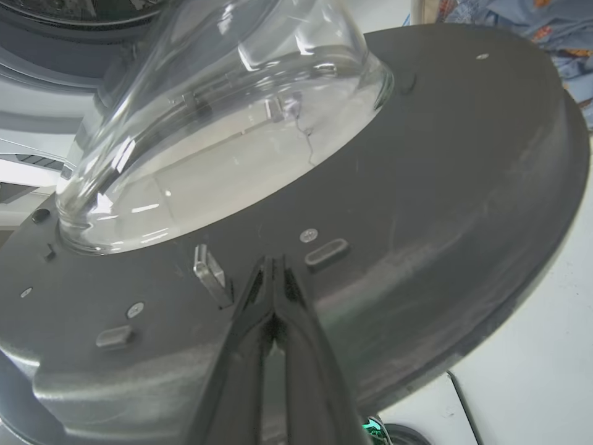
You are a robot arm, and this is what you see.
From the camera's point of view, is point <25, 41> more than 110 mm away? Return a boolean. true
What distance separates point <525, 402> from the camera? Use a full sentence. The z-distance from the camera to point <525, 402> is 672 mm.
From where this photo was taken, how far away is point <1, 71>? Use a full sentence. The camera is separated from point <1, 71> by 225 mm.
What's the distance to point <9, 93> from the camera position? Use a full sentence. Relative to the camera, point <9, 93> sits at a depth of 242 mm.
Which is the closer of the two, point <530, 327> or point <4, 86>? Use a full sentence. Of point <530, 327> and point <4, 86>, the one in front from the camera's view is point <4, 86>.
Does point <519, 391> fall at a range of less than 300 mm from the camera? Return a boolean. false
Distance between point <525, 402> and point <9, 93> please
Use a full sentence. Point <525, 402> and point <9, 93> are 1001 mm apart.
